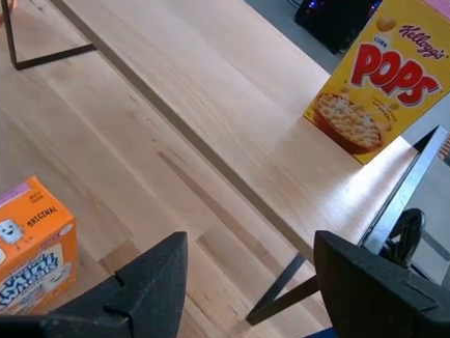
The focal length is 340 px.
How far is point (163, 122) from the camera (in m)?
0.443
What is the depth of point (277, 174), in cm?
25.3
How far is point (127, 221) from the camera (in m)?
0.351
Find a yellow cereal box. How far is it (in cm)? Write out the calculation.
Position in the image: (427, 39)
Opposite edges: (359, 37), (437, 101)
Apparent size = sqrt((437 - 359)^2 + (101 - 37)^2) = 101 px
Physical size: about 7.1 cm
Distance from the camera = focal length * physical size / apparent size = 340 * 7.1 / 101 = 23.9 cm
